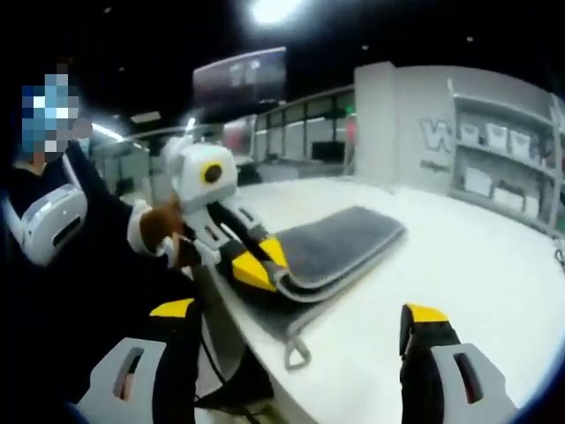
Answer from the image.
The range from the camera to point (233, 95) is 82 cm.
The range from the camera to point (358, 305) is 20 cm.
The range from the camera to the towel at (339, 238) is 33 cm.
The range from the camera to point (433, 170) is 206 cm.
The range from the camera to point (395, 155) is 239 cm.
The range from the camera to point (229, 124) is 101 cm.
